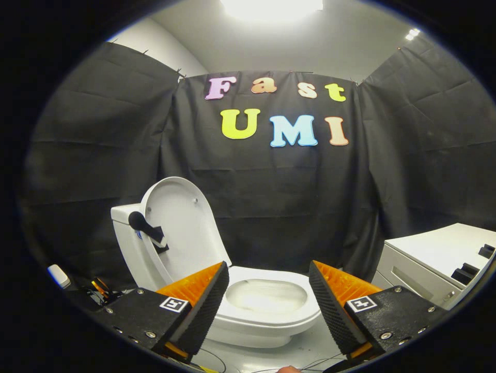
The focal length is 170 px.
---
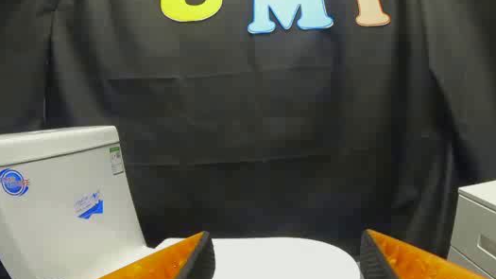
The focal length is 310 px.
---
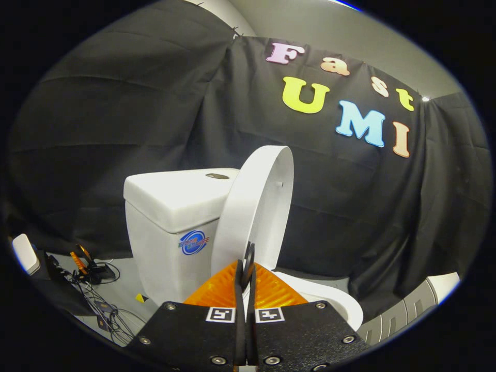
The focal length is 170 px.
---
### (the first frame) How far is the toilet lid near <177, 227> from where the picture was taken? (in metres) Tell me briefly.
Estimated at 0.479 meters.

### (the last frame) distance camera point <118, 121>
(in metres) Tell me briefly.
It's about 0.553 meters away.

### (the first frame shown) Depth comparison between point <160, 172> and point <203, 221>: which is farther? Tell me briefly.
Probably point <160, 172>.

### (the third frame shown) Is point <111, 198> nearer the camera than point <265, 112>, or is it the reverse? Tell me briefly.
Point <111, 198> sits closer.

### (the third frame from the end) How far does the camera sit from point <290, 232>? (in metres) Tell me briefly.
Approximately 1.073 meters.

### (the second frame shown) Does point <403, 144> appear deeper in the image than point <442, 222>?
Yes.

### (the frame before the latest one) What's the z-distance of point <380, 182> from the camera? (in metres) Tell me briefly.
About 1.132 meters.

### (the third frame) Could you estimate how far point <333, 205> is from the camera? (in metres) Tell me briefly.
Point <333, 205> sits about 0.909 meters away.

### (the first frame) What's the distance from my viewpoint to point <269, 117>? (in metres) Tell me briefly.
The depth is 1.265 meters.

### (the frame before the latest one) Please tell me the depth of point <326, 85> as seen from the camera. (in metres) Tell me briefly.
Depth: 1.127 meters.

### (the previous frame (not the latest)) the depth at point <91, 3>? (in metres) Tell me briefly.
Around 1.101 meters.

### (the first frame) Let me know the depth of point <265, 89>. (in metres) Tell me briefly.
1.346 meters, roughly.

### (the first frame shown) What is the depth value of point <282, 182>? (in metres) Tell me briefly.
Estimated at 1.140 meters.

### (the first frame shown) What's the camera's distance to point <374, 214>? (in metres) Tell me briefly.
About 0.886 meters.

